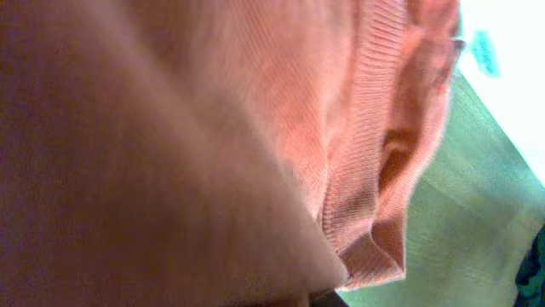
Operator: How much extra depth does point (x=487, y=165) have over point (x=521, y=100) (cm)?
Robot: 7.2 centimetres
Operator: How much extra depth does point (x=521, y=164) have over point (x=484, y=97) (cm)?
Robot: 13.4 centimetres
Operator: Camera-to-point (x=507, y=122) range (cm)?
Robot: 42.1 centimetres
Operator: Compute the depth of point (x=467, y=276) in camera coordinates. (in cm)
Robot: 44.8 centimetres
